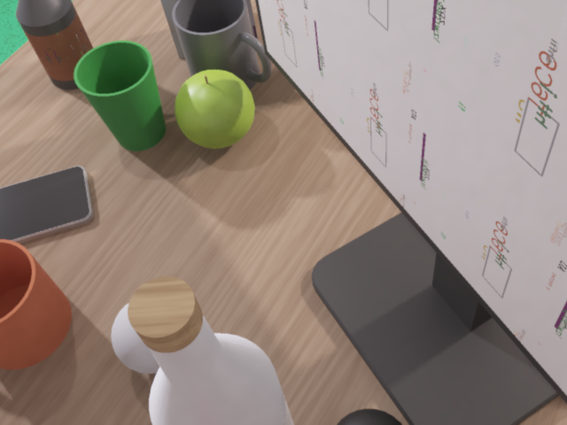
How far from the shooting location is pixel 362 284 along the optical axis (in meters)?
0.622

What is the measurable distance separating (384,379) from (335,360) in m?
0.049

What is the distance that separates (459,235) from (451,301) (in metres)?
0.125

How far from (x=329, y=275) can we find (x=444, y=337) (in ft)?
0.392

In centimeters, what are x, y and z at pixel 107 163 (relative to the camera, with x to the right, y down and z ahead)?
(-19.3, -5.4, 75.5)

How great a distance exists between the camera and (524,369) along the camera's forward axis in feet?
1.833

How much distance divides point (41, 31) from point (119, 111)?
14.9cm

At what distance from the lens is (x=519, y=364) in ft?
1.843

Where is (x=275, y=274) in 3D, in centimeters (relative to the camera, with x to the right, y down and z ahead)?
(-0.8, 6.0, 65.0)

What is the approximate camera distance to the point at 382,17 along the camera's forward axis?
0.427 m

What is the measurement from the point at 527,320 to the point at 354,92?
0.703 feet

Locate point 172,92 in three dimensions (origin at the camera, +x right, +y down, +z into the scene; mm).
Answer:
(-131, -141, 805)

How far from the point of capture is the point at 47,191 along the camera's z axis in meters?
0.731

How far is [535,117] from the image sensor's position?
333 millimetres

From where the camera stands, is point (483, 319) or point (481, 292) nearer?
point (481, 292)

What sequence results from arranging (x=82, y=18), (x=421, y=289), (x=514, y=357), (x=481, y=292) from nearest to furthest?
(x=481, y=292) → (x=514, y=357) → (x=421, y=289) → (x=82, y=18)

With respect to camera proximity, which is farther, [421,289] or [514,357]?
[421,289]

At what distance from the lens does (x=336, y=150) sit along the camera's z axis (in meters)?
0.727

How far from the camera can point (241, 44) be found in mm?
739

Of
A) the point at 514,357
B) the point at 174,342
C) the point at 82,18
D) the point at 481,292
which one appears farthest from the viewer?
the point at 82,18

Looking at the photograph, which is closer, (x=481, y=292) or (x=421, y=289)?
(x=481, y=292)

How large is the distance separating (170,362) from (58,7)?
555 mm

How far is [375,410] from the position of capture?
0.514 m
